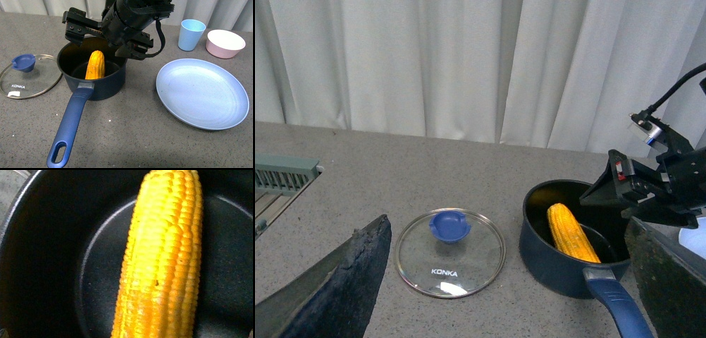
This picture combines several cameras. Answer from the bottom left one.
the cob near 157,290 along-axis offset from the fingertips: 6 cm.
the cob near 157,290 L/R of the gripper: Right.
